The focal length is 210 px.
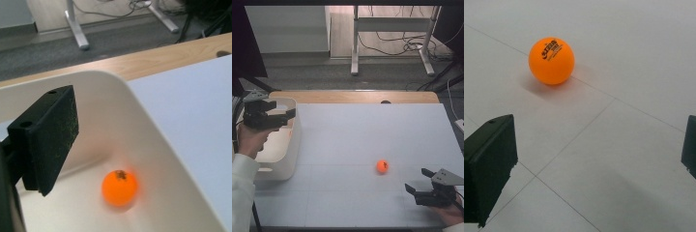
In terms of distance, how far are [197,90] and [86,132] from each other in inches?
9.49

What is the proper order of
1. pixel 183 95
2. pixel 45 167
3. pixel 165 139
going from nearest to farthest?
pixel 45 167 → pixel 165 139 → pixel 183 95

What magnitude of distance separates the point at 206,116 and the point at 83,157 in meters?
0.215

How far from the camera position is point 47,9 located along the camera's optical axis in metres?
1.936

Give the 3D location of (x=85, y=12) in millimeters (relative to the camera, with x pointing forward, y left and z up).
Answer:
(1925, 267, 924)

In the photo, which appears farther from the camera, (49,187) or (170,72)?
(170,72)

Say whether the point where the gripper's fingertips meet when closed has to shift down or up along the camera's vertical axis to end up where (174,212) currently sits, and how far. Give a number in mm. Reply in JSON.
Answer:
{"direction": "down", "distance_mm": 86}

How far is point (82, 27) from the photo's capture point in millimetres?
1778

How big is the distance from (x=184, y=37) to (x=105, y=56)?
73.0 centimetres

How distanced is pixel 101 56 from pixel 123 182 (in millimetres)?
1406

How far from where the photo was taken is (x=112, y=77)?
0.619ft

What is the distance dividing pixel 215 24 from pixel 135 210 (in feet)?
5.355

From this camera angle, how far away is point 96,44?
1643mm

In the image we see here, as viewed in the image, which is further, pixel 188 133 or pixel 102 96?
pixel 188 133

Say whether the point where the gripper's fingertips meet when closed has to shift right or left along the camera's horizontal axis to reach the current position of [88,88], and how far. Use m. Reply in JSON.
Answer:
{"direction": "left", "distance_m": 0.045}

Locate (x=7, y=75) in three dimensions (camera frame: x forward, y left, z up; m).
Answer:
(1.402, 0.671, 0.250)

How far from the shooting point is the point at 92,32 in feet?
5.709

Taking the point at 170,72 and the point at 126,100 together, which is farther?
the point at 170,72

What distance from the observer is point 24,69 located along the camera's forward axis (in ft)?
4.732

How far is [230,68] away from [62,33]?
1542 mm

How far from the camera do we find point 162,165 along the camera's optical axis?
166 mm

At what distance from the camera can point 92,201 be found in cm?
26.3

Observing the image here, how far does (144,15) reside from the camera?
1.951 m

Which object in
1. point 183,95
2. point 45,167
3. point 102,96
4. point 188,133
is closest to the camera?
point 45,167

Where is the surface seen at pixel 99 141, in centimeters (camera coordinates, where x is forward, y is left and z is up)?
(27.2, 1.9, -3.3)

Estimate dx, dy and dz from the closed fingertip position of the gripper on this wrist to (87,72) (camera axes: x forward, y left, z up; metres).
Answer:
(0.089, 0.044, 0.035)

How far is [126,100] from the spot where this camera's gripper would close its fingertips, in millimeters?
84
